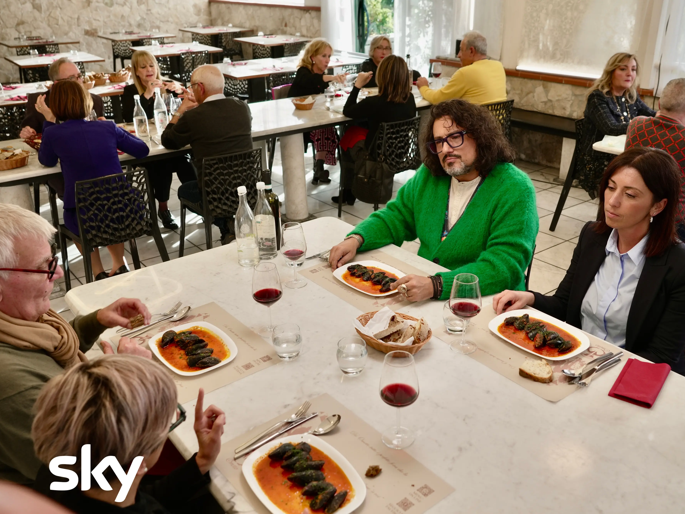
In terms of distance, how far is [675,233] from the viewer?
6.23ft

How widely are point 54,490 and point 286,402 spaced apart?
0.57 metres

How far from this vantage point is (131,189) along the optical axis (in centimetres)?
351

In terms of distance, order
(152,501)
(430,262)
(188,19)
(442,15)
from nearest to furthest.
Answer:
(152,501) → (430,262) → (442,15) → (188,19)

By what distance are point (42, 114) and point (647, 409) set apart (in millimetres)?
4337

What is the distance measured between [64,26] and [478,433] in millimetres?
11695

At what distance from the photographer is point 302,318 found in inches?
75.1

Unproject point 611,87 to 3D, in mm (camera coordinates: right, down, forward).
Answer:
(2114, -1331, 4541)

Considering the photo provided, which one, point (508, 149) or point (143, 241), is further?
point (143, 241)

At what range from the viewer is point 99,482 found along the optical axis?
1.05 meters

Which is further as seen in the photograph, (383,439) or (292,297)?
(292,297)

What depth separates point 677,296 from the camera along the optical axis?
184cm

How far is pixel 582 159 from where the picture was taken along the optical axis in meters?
4.44

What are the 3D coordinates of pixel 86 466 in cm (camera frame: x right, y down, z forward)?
(-45, 37, 103)

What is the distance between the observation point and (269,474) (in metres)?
1.29

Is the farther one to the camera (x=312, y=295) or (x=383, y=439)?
(x=312, y=295)

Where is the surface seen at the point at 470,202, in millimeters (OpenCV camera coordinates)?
(511, -218, 2322)

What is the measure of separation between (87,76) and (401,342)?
5.70 metres

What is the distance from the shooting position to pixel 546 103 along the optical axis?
6.16 meters

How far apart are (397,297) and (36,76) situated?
763 cm

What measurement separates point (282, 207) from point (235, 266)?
308 cm

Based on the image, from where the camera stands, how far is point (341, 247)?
7.42 ft

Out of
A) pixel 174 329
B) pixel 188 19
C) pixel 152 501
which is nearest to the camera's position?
pixel 152 501
